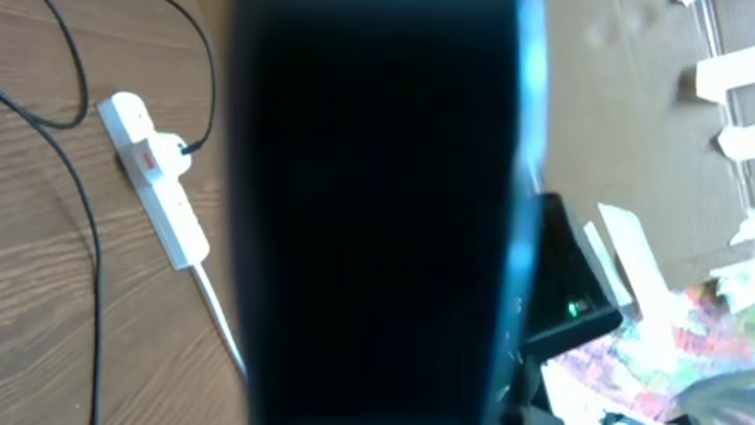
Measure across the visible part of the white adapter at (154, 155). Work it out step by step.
Actual size ≈ 20.9 cm
Edges: (124, 91), (204, 259)
Size in pixels = √((204 - 124)² + (259 - 91)²) = 186 px
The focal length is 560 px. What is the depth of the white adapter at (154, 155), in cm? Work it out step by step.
Depth = focal length · actual size / size in pixels = 560 · 20.9 / 186 = 62.9 cm
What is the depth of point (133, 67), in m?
0.703
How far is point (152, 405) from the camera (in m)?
0.552
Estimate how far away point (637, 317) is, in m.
0.995
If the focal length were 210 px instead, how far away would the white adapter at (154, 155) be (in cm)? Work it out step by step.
Depth = focal length · actual size / size in pixels = 210 · 20.9 / 186 = 23.6 cm
